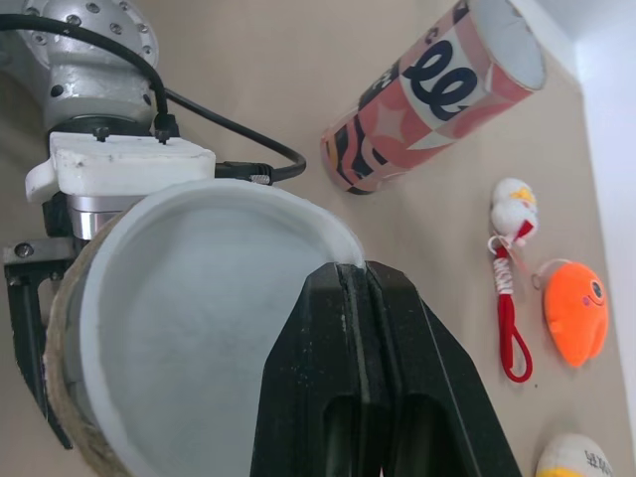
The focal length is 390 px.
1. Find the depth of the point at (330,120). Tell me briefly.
Around 324 millimetres.
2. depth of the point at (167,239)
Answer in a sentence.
The camera is 92 millimetres from the point at (167,239).
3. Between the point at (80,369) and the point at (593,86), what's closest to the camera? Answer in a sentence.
Pretty sure it's the point at (80,369).
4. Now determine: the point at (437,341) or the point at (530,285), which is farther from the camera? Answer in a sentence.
The point at (530,285) is the more distant one.
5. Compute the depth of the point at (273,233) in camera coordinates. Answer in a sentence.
The depth is 104 millimetres.
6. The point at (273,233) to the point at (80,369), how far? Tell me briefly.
53 millimetres or so.
